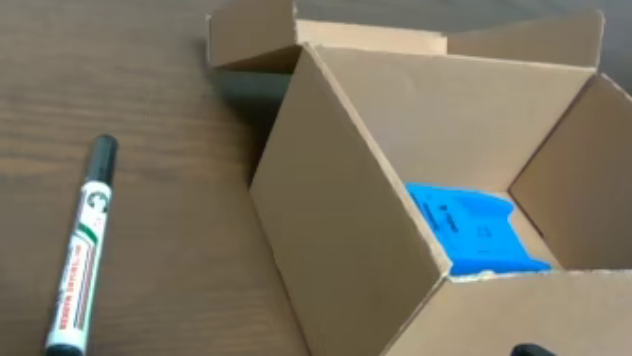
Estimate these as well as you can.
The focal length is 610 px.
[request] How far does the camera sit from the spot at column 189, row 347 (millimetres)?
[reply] That's 265 mm.
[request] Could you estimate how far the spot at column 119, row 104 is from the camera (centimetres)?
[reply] It's about 36.5 cm away.
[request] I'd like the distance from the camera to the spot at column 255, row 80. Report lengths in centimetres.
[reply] 43.9 cm.
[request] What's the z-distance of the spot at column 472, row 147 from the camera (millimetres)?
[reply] 389 mm.
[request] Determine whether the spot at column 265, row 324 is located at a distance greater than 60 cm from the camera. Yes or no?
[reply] No
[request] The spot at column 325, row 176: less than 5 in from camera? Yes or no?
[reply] No
